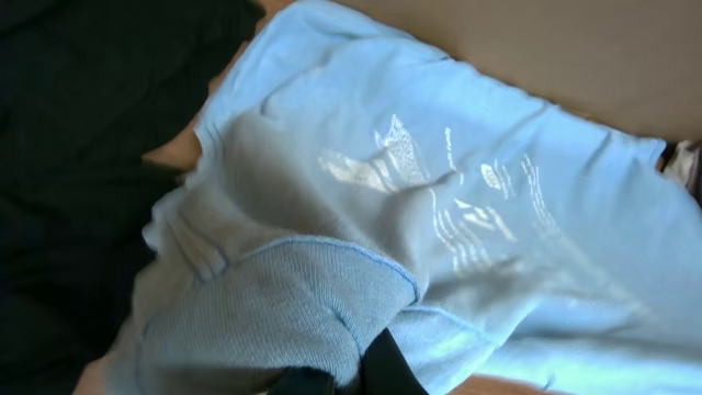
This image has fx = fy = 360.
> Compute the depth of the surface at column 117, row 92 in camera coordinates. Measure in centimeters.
The camera is 36.2 centimeters from the surface at column 117, row 92.
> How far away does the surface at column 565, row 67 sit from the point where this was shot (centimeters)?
About 44.9 centimeters.
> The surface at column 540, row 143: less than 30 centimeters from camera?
no
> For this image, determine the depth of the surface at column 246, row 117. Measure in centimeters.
40.3 centimeters.
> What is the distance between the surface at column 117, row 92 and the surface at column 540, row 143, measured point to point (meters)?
My estimate is 0.531 meters.
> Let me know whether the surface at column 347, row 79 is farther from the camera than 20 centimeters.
yes
